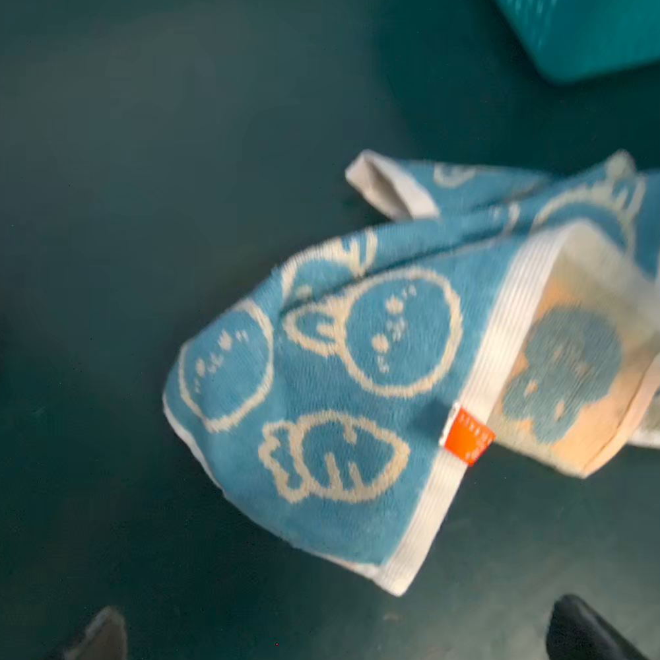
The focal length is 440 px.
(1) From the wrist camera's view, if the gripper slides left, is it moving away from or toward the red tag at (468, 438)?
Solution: away from
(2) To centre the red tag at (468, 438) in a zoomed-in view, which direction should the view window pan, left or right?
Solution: right
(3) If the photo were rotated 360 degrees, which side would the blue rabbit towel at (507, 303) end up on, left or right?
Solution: right
